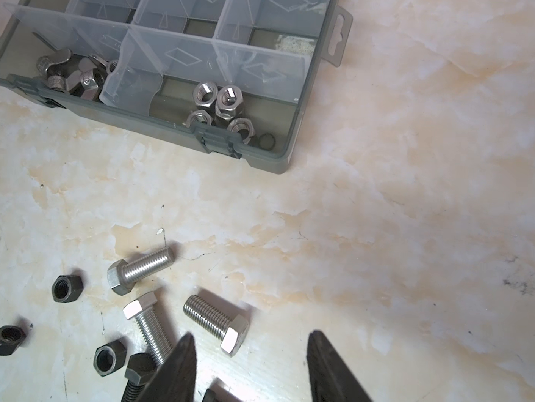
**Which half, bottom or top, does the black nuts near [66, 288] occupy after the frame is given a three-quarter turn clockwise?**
bottom

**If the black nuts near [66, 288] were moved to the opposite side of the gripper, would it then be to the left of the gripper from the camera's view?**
no

